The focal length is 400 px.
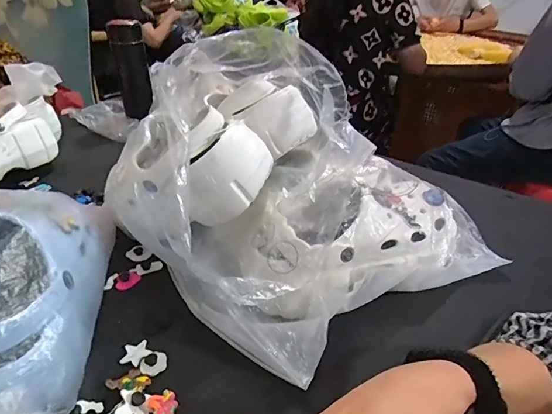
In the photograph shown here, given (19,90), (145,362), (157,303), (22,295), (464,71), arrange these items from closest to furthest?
(22,295)
(145,362)
(157,303)
(19,90)
(464,71)

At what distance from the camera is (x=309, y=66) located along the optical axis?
0.427m

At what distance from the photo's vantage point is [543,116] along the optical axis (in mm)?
1168

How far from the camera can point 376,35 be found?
1301 mm

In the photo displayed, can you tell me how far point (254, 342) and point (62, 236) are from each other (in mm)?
200

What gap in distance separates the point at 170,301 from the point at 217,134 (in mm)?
185

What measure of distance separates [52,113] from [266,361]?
631mm

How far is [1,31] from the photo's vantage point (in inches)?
44.75

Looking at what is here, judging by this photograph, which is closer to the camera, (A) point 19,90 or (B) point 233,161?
(B) point 233,161

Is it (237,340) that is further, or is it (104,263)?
(104,263)

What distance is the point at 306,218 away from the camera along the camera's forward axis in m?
0.375

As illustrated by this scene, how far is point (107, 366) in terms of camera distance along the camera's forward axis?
364 mm

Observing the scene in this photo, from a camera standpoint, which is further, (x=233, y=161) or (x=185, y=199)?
(x=233, y=161)

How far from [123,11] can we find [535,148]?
6.391 ft

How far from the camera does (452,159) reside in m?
1.492

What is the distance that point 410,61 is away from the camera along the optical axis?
1491 mm

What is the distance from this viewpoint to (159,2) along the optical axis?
7.598 ft

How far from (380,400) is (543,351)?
0.476ft

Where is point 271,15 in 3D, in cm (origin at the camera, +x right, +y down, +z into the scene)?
(-2.4, -96.2, 199.8)

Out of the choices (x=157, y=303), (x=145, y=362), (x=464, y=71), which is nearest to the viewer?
(x=145, y=362)

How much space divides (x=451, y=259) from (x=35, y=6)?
134.9 cm

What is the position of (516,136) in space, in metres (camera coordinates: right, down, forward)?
(0.760, -0.223, 1.239)

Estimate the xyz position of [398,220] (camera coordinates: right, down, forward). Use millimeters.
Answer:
(131, 15, 421)
